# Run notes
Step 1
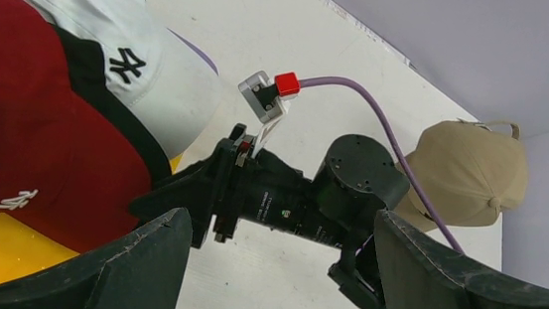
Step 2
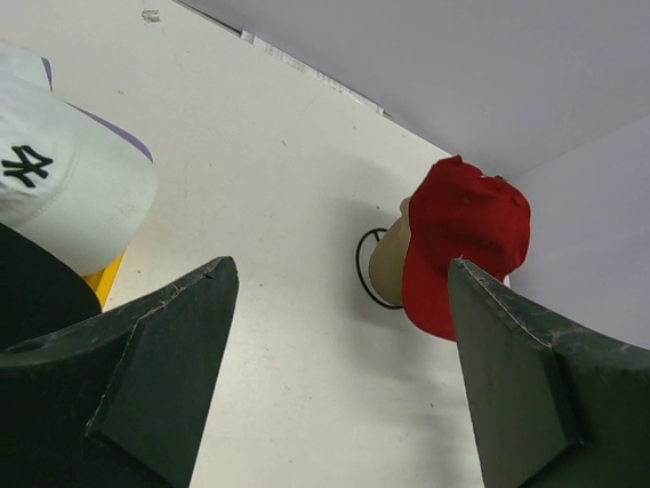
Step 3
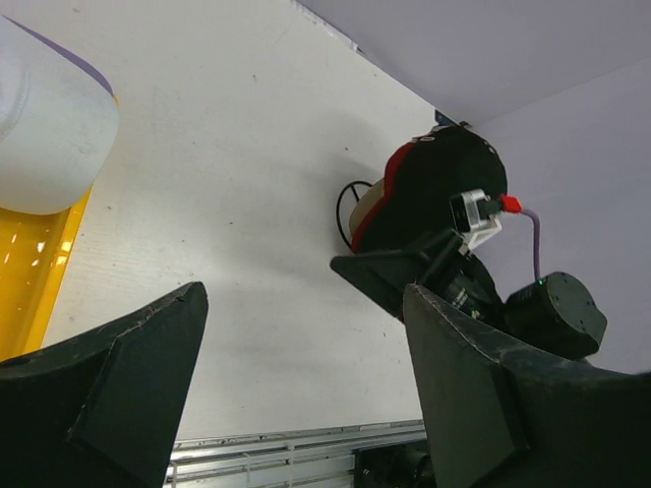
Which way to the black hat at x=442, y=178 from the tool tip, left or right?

Right

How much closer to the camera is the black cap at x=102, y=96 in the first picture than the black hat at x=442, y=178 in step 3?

0.157 m

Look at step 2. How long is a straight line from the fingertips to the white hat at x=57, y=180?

0.371 m

